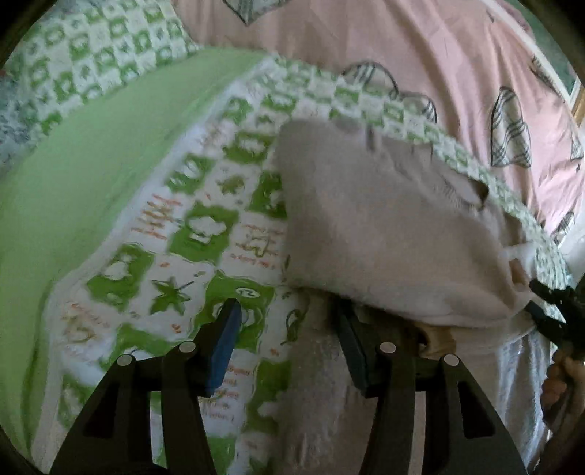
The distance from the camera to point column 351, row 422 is 9.8 centimetres.
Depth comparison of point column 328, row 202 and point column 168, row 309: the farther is point column 328, row 202.
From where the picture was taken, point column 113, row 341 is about 9.2 centimetres away.
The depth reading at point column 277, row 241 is 16.3 centimetres.
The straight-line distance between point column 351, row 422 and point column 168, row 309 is 12.8 centimetres.
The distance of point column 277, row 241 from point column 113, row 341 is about 13.0 centimetres.
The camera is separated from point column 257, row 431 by 9.5 centimetres.
